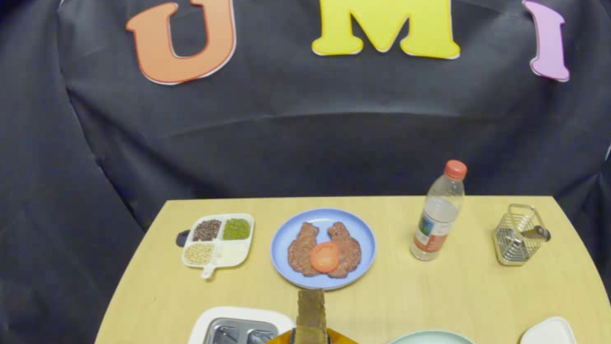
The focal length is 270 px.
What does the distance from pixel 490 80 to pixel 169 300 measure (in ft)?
3.095

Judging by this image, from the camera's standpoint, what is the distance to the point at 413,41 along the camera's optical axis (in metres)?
0.518

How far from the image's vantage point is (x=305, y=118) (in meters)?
0.663

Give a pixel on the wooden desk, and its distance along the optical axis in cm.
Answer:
(475, 293), 36.7 cm

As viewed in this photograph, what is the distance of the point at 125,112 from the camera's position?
60.9 centimetres

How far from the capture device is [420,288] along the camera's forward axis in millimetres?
403

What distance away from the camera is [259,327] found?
228mm

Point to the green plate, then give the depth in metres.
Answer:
(433,341), 0.289 metres

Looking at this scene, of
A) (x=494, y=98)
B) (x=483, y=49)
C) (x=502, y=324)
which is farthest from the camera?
(x=494, y=98)

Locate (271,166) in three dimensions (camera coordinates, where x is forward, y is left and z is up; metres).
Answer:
(0.735, 0.095, 0.019)

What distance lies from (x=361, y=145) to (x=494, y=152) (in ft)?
1.391

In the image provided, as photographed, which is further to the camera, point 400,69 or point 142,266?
point 400,69

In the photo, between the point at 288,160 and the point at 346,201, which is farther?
the point at 288,160

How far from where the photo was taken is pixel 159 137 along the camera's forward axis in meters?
0.667

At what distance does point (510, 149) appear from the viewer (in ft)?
2.107

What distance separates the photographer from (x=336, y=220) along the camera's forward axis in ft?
1.832

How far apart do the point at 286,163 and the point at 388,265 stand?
0.412m

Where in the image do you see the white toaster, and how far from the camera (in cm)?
[231, 342], 22.6 cm

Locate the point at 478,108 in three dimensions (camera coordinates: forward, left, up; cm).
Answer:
(58.5, -45.3, 21.8)

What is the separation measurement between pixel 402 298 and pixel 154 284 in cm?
49.7
